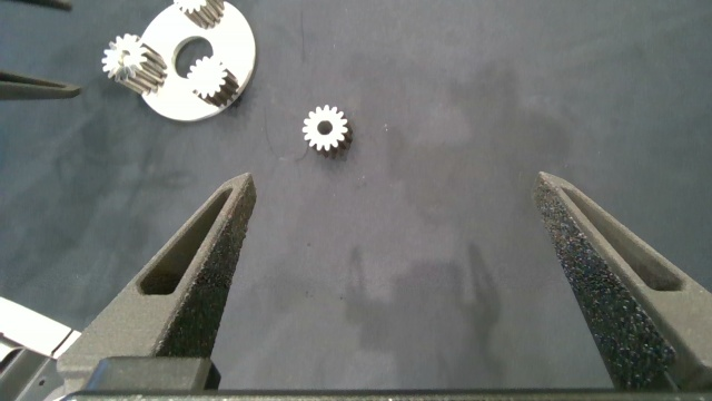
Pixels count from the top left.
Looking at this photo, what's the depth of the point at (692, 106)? Roughly 11.8 in from the viewpoint.
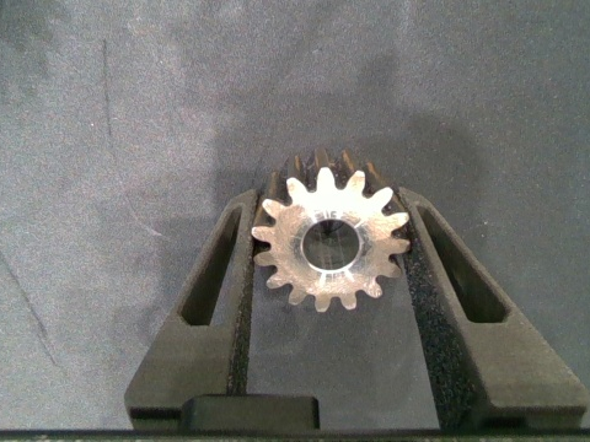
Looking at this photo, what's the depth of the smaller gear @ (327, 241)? Roughly 4.2 in from the viewpoint.
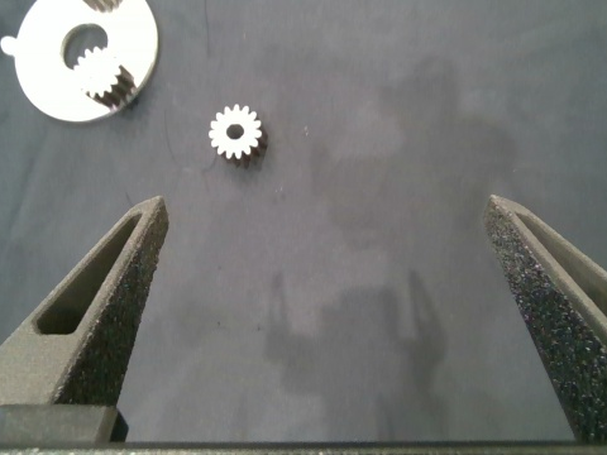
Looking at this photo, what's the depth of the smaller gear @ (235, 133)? Roughly 12.8 in from the viewpoint.
